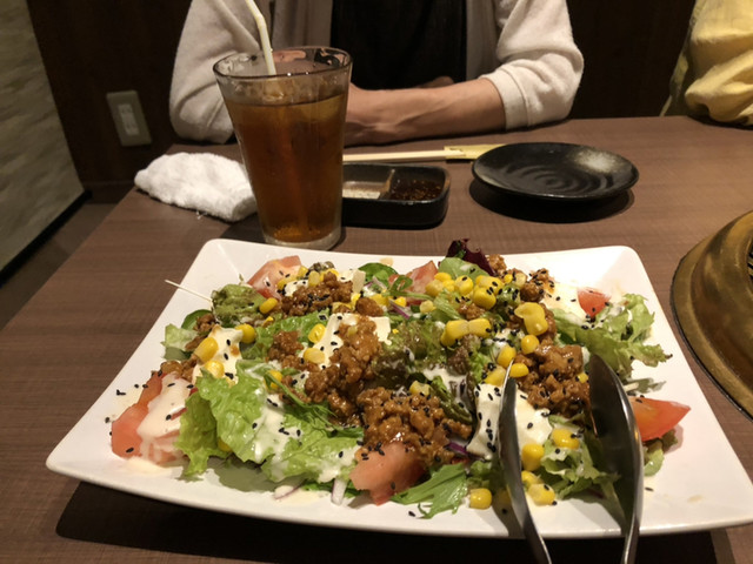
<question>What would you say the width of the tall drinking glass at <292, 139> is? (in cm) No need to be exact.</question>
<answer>8 cm</answer>
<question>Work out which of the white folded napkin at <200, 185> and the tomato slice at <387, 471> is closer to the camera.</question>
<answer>The tomato slice</answer>
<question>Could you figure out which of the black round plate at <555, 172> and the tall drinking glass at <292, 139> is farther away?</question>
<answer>The black round plate</answer>
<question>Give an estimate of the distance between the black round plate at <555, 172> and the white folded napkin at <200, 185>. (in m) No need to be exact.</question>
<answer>0.31 m</answer>
